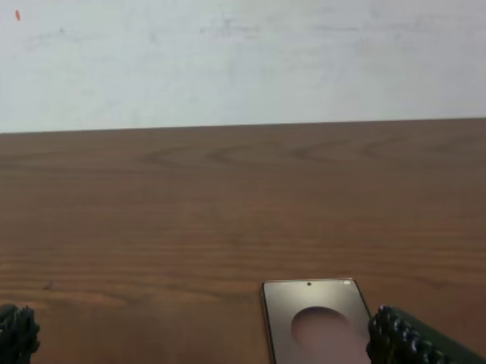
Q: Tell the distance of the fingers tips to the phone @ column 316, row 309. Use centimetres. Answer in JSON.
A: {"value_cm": 23.3}
